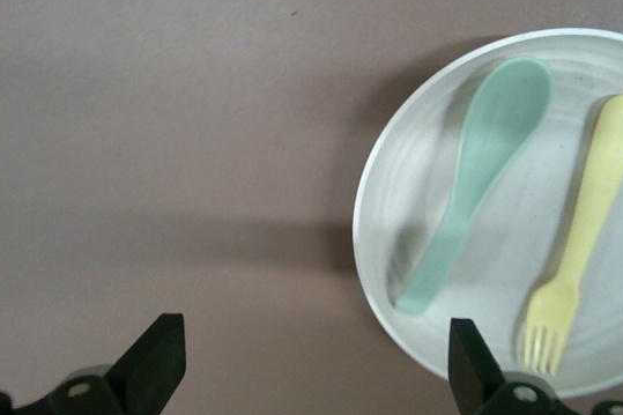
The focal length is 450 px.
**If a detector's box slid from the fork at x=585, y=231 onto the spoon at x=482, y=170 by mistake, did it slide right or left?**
left

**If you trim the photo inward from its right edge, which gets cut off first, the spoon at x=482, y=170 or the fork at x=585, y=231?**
the fork

